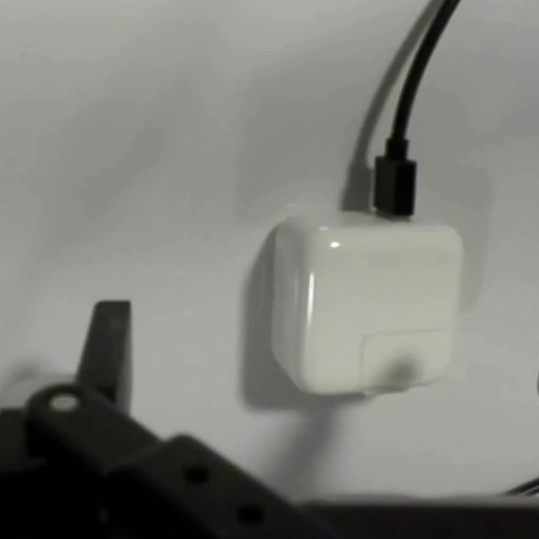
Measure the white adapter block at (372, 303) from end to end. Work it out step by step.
Actual size ≈ 5.0 cm
Opposite edges: (273, 302), (458, 305)
Size in pixels = √((458 - 273)² + (305 - 302)²) = 185 px
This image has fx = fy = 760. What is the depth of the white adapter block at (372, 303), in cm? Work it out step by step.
Depth = focal length · actual size / size in pixels = 760 · 5.0 / 185 = 20.5 cm
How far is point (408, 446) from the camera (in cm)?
24.2
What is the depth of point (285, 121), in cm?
20.9
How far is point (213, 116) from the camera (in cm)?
20.5
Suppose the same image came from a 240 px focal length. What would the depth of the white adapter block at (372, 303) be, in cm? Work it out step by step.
Depth = focal length · actual size / size in pixels = 240 · 5.0 / 185 = 6.5 cm
